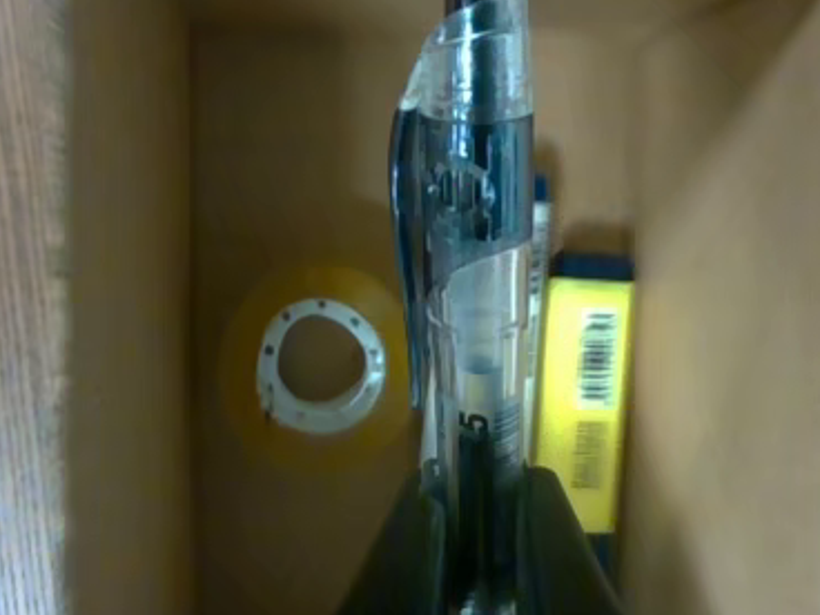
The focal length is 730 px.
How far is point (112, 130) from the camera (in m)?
0.128
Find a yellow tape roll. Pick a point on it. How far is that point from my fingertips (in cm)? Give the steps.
Where the fingertips would meet: at (484, 503), depth ≈ 9.5 cm
Yellow tape roll: at (326, 433), depth ≈ 20.1 cm
Forward = object depth − fingertip depth = 20.1 − 9.5 = 10.6 cm
Right of the fingertips ≈ -4.4 cm
Down from the fingertips ≈ 2.0 cm
Distance = √(forward² + right² + down²) = √(10.6² + (-4.4)² + 2.0²) = 11.6 cm
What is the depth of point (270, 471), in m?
0.210
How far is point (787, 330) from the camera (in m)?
0.152
